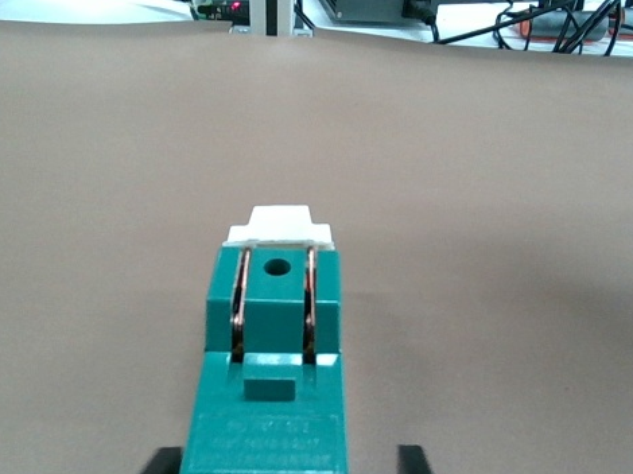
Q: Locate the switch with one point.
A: (271, 393)
